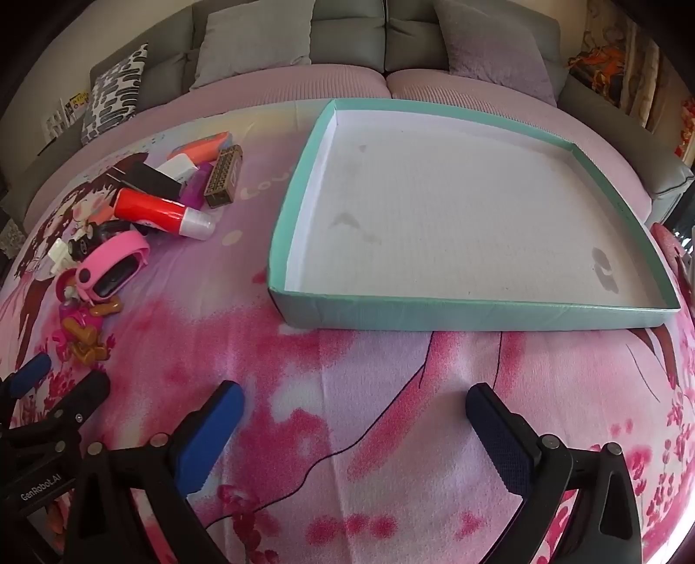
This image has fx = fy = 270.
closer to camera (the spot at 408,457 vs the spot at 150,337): The spot at 408,457
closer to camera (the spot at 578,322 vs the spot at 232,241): The spot at 578,322
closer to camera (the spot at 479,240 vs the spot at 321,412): The spot at 321,412
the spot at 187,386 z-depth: 10.4 cm
